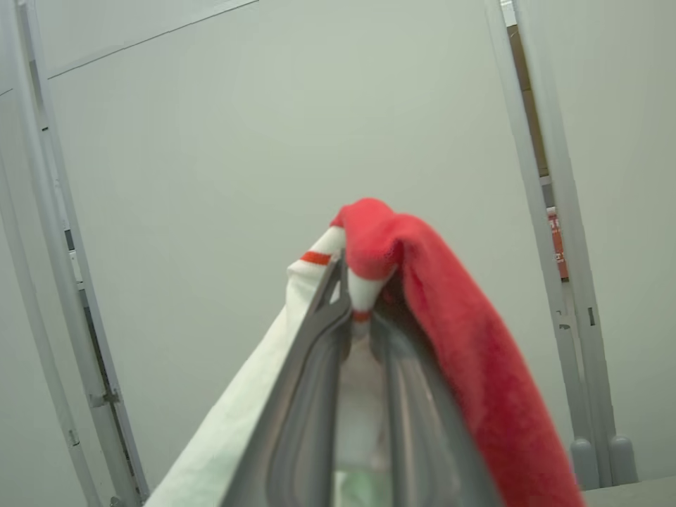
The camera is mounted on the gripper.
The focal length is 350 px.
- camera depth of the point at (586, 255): 60.6 centimetres
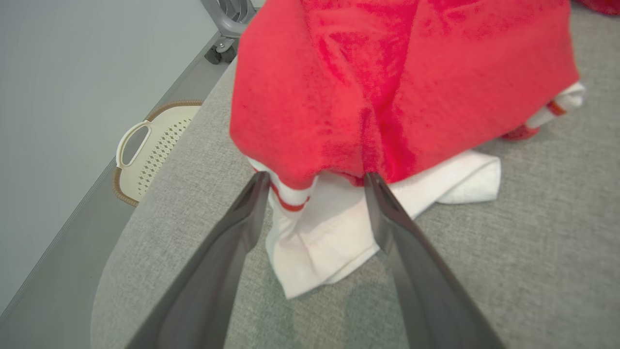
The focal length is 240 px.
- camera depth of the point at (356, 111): 9.3 centimetres
